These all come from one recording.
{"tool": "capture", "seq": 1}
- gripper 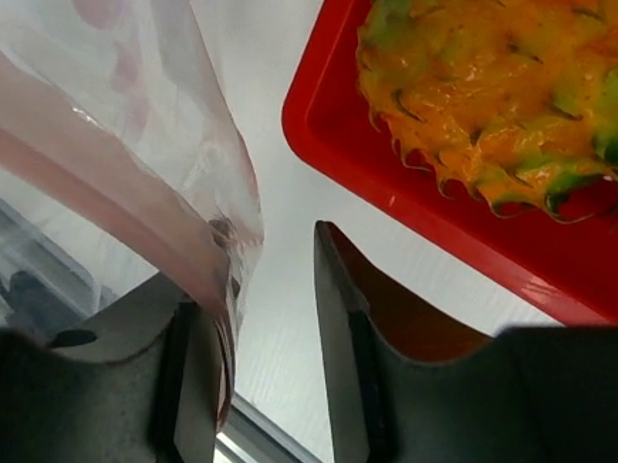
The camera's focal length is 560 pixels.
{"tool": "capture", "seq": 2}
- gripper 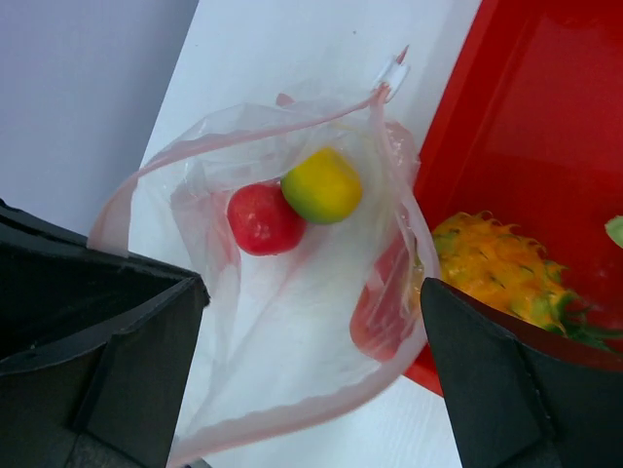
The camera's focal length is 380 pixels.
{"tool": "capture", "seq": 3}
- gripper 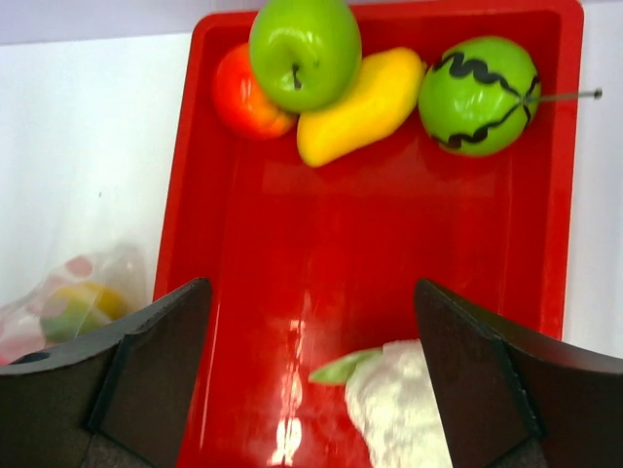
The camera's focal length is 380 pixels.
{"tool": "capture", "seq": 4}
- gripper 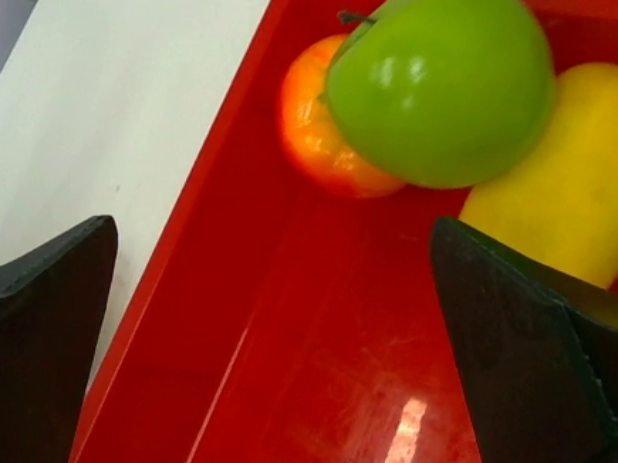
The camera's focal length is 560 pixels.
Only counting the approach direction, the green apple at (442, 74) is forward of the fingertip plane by 0.053 metres.
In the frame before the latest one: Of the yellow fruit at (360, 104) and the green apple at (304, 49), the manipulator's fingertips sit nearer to the green apple.
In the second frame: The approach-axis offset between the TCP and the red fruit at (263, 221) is 0.159 metres.
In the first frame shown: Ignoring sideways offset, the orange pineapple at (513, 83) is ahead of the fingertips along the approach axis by 0.043 metres.
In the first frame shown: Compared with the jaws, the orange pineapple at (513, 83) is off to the right.
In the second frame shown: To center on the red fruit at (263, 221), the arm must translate left.
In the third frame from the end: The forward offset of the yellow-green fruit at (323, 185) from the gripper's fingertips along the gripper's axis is 0.165 metres.
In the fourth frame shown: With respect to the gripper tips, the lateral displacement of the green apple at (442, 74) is 0.055 metres to the right.
